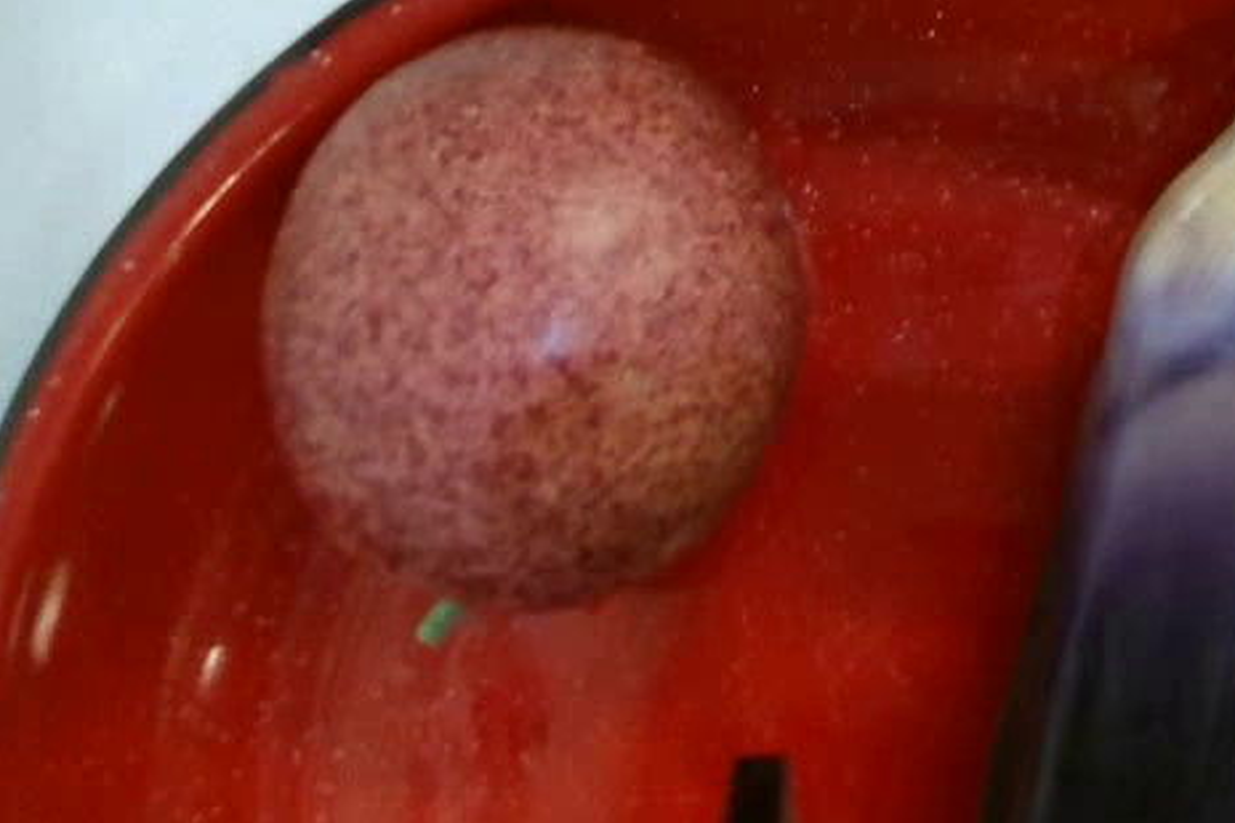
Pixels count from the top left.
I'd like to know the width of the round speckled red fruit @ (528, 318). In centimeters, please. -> 5.8
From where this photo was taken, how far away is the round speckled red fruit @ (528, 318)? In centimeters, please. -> 16.6
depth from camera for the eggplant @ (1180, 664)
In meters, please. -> 0.184
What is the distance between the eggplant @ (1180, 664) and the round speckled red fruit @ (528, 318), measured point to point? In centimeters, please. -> 8.3
